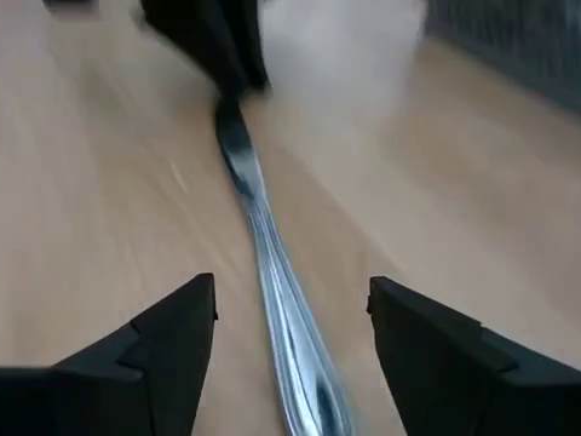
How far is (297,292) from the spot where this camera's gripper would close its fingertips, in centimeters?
3.6

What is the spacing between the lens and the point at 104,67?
25.5 centimetres

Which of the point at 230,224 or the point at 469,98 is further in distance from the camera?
the point at 469,98

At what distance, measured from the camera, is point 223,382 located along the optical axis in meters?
0.120

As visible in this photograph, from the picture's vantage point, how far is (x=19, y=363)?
114 mm

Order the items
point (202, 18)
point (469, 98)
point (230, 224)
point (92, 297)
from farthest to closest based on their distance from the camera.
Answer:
1. point (469, 98)
2. point (202, 18)
3. point (230, 224)
4. point (92, 297)

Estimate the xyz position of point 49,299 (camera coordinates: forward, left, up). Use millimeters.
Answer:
(131, 86, -29)

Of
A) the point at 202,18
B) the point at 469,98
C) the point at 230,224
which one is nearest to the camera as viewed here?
the point at 230,224

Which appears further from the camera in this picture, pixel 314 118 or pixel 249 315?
pixel 314 118

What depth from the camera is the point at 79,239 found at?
15.1cm

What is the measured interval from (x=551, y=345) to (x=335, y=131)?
142 millimetres

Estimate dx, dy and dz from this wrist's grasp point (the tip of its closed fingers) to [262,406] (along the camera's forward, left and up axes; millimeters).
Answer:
(7, 9, -38)

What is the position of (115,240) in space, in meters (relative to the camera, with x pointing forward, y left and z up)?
(0.153, 0.071, -0.009)

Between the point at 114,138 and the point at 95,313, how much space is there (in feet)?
0.349

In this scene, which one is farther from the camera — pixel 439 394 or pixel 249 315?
pixel 249 315

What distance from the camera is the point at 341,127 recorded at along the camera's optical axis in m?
0.232

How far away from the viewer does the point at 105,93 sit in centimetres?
23.0

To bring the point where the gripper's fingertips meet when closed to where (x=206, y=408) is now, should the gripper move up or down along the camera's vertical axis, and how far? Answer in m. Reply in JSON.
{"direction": "down", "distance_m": 0.038}

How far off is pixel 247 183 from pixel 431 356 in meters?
0.123

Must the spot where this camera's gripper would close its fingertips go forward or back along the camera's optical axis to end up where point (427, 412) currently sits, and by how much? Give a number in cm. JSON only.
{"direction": "back", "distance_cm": 3.2}

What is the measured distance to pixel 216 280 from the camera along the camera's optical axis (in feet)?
0.479

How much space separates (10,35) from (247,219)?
261 millimetres

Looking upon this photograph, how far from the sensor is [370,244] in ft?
0.555

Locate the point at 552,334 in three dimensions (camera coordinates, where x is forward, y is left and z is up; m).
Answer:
(0.149, -0.094, -0.042)

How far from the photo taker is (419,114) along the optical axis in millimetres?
253

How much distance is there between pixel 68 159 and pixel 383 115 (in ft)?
0.596

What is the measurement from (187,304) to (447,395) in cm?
5.2
